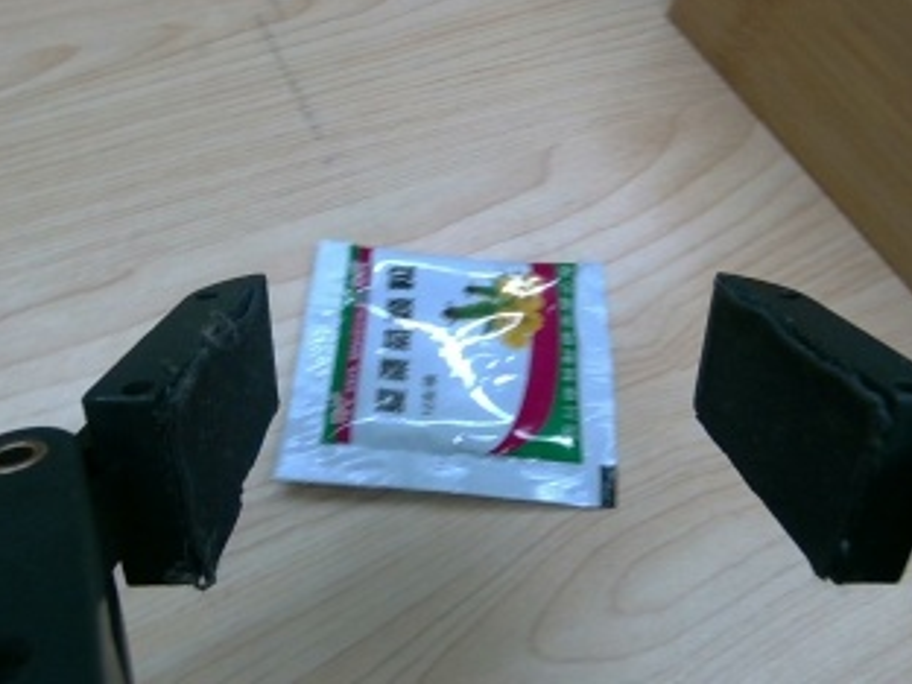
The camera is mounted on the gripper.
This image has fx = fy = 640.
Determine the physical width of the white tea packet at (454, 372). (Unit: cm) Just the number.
8

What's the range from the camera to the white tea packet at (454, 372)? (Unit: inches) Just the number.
6

